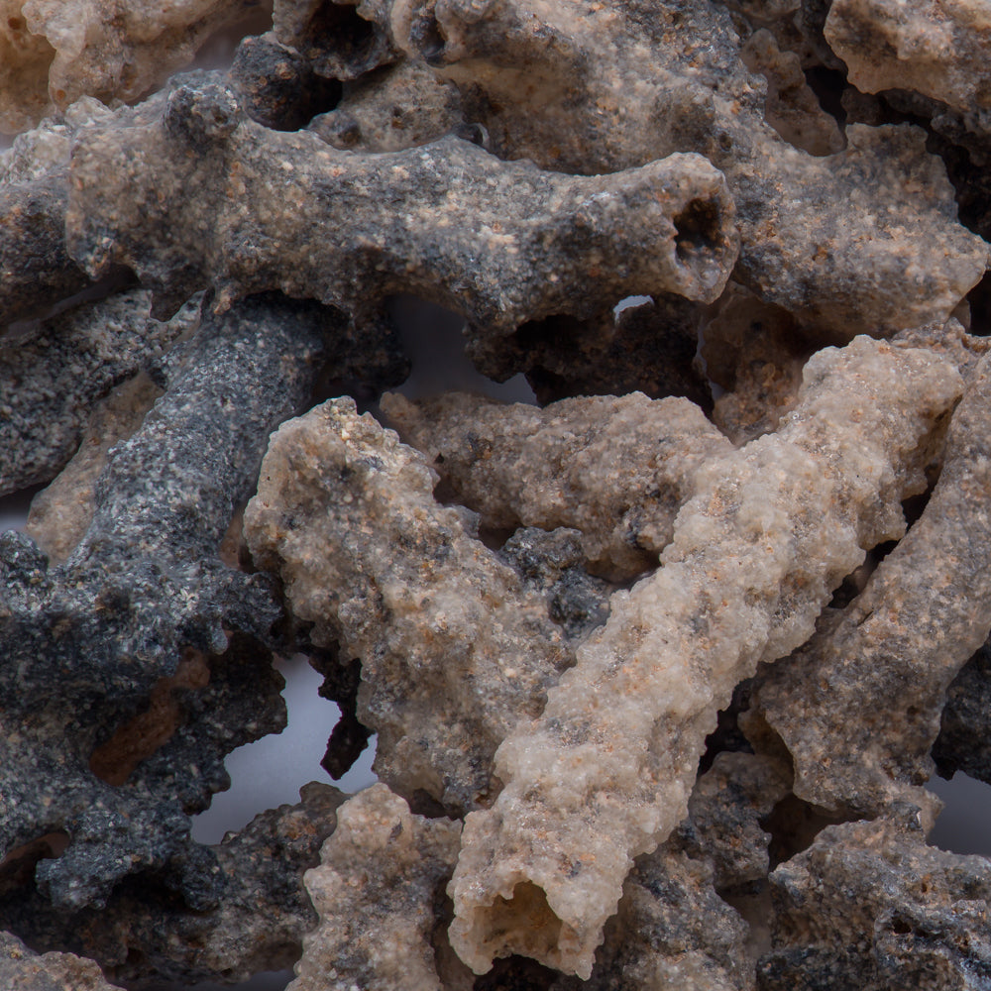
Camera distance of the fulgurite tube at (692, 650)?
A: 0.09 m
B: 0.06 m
A: 0.09 m
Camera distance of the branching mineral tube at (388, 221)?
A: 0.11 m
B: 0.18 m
A: 0.11 m
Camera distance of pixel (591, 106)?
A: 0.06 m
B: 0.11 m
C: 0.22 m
B: 0.11 m
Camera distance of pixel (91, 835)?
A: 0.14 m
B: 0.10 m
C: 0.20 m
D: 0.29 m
B: 0.10 m
